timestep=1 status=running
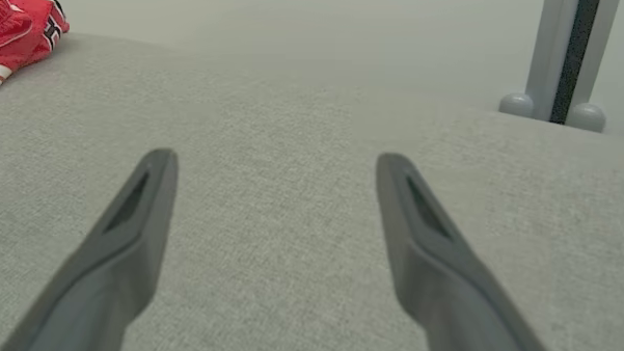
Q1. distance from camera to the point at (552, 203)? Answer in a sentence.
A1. The camera is 27.3 centimetres from the point at (552, 203).

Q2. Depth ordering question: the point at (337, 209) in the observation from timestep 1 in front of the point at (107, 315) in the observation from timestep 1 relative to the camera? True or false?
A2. false

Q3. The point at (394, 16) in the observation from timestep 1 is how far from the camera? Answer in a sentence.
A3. The depth is 65.3 centimetres.

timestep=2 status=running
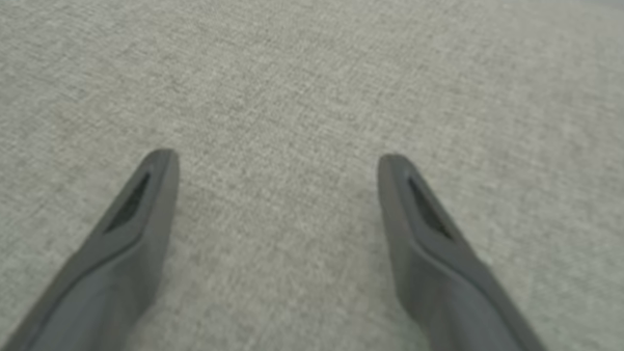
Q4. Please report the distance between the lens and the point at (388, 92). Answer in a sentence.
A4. It's about 13.8 centimetres away.

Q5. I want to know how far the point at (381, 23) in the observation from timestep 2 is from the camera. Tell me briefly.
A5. 16.5 centimetres or so.

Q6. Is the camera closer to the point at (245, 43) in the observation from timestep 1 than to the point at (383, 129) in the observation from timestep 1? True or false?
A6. false

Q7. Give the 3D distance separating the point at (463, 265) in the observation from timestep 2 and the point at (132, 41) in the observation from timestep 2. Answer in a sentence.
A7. It's about 11.1 centimetres.

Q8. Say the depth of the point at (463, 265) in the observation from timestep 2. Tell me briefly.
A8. Depth: 8.1 centimetres.

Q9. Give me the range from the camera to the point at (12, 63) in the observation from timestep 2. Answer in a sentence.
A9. The point at (12, 63) in the observation from timestep 2 sits about 13.2 centimetres away.

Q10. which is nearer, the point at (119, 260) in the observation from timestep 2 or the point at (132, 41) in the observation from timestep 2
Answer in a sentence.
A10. I'd say the point at (119, 260) in the observation from timestep 2.

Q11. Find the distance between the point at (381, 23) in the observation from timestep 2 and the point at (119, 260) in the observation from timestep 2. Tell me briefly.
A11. Around 12.0 centimetres, point to point.

